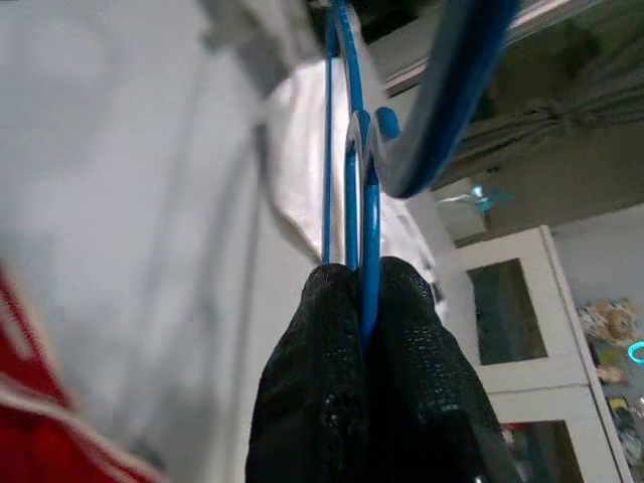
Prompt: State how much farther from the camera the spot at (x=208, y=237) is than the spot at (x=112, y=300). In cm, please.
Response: 5.8

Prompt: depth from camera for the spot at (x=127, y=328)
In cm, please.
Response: 16.8

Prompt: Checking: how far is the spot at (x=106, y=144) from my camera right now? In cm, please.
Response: 18.6

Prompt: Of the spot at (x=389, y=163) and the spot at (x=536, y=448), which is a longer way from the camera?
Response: spot at (x=536, y=448)

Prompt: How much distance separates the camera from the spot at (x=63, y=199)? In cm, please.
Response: 16.1

